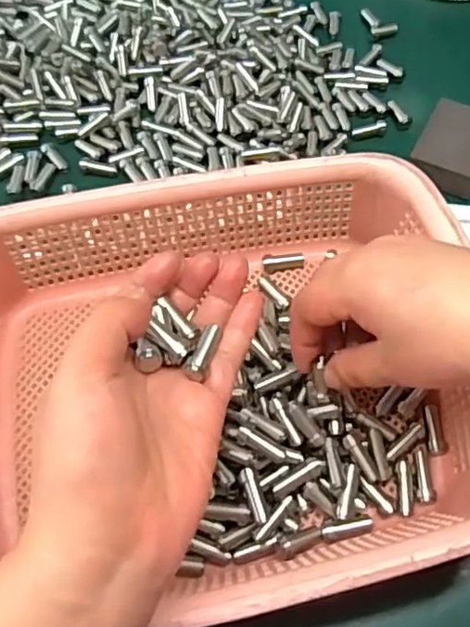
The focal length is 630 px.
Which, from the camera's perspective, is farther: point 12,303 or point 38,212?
point 12,303

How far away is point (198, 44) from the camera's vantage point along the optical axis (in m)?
0.493

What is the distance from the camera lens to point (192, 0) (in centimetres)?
52.1

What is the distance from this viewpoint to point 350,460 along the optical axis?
1.127 ft

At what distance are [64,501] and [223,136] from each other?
12.44 inches

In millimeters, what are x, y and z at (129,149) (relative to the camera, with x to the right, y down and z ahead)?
(-78, -122, 461)

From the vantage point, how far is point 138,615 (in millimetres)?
232

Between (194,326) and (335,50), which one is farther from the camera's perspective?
(335,50)

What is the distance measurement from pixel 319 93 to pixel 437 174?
119 millimetres

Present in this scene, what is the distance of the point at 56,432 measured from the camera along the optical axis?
0.223 metres

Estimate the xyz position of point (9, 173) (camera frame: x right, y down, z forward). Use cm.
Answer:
(-16.2, -10.1, 45.4)

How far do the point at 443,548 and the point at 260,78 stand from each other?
0.356 m

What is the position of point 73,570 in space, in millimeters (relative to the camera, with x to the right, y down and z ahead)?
(-52, 82, 219)

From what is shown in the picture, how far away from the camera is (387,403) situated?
361 millimetres

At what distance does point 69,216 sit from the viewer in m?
0.350

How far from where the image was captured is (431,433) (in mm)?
355

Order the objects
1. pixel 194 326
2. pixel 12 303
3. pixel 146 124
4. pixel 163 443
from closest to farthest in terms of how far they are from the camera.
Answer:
pixel 163 443, pixel 194 326, pixel 12 303, pixel 146 124

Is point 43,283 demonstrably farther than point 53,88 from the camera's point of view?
No

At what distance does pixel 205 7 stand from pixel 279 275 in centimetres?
25.8

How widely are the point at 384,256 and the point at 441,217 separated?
3.44 inches

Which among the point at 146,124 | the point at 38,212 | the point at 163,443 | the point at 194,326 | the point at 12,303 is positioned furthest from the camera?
the point at 146,124

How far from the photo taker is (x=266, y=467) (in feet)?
1.120

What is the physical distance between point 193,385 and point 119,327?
0.046 metres
